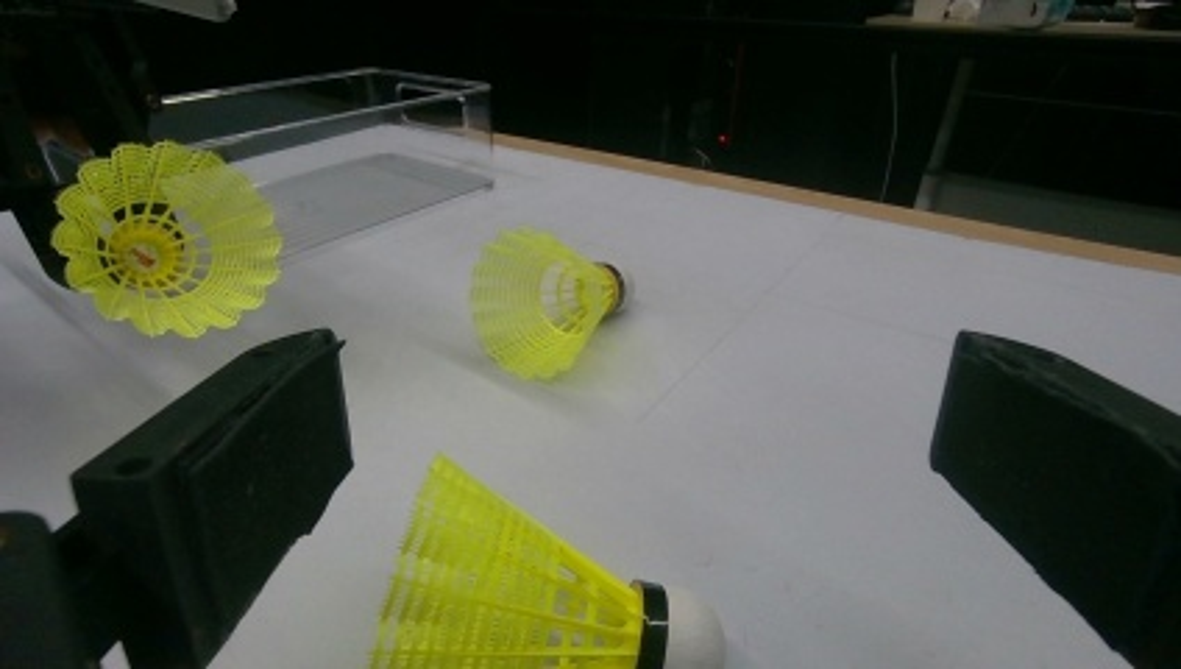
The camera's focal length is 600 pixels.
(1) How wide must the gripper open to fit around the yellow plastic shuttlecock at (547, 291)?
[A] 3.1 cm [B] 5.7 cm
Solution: [B]
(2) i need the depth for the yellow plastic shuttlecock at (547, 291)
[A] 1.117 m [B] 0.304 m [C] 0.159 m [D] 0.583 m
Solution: [B]
